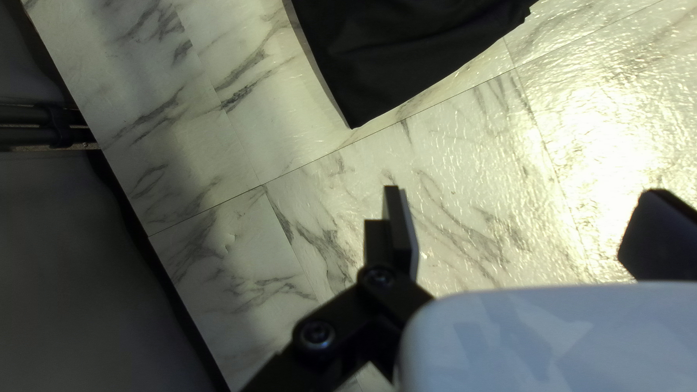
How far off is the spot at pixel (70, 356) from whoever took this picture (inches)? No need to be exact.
14in
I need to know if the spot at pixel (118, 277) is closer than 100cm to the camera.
yep
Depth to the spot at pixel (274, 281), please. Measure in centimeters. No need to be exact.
48cm
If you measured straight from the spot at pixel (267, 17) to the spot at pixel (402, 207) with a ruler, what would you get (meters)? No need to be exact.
0.38m
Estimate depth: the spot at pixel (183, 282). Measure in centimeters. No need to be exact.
48cm
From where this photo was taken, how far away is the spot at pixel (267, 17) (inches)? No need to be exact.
17in
